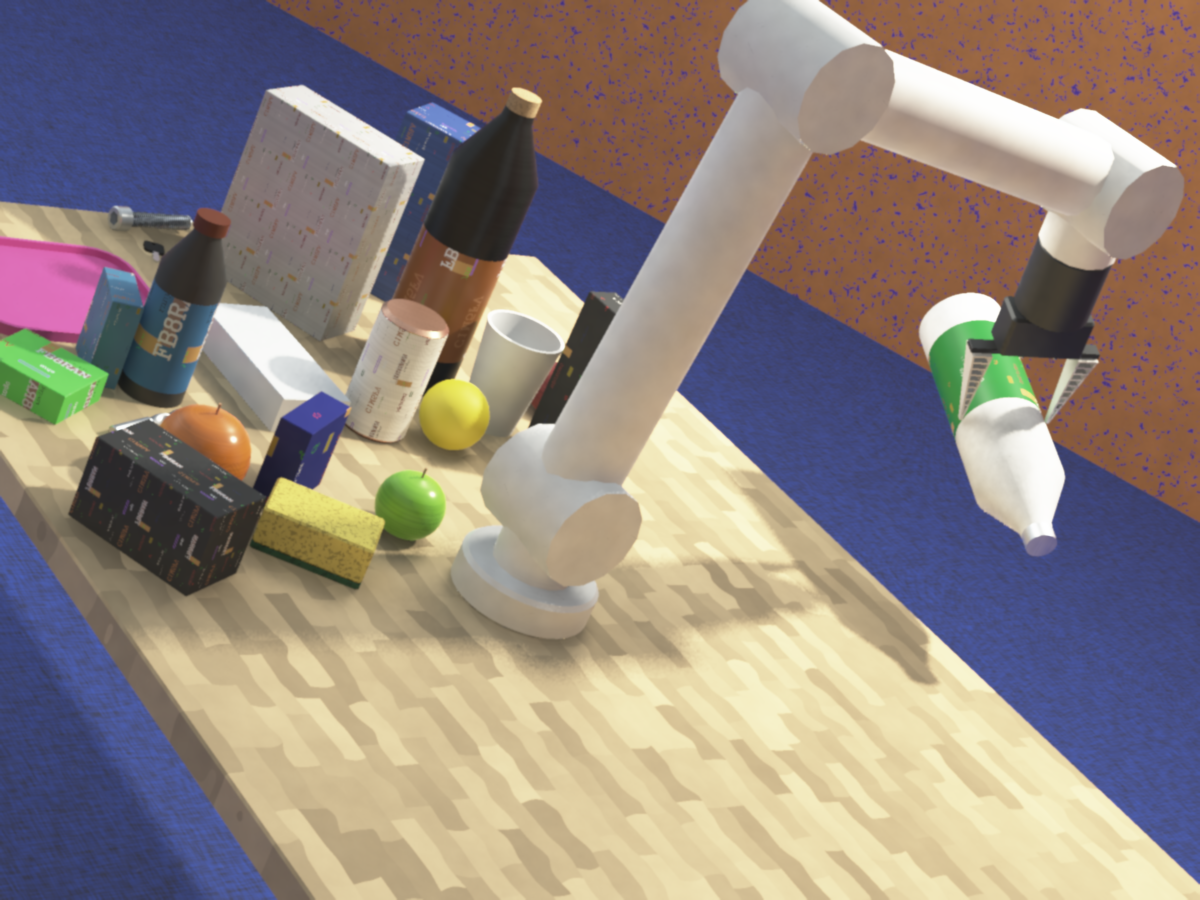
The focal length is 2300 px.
Prompt: Find which of the box at column 303, row 444 and the spot at pixel column 455, row 38 lies farther from the camera.
Response: The spot at pixel column 455, row 38

Prompt: depth from camera for the bottle at column 995, row 423
Response: About 2.23 m

Prompt: The can at column 394, row 370 closer than 1 m to the lens? Yes or no?
Response: No

Prompt: Give the depth of the spot at pixel column 120, row 449 relative to the camera.
Response: About 1.78 m

Prompt: How far from the camera would you say the spot at pixel column 341, row 217 is?
Response: About 2.24 m

Prompt: Where along the depth axis is the spot at pixel column 596, row 535, counting from the camera?
Response: About 1.92 m

Prompt: What distance is the spot at pixel column 576, row 341 from the camera at?
Response: About 2.20 m

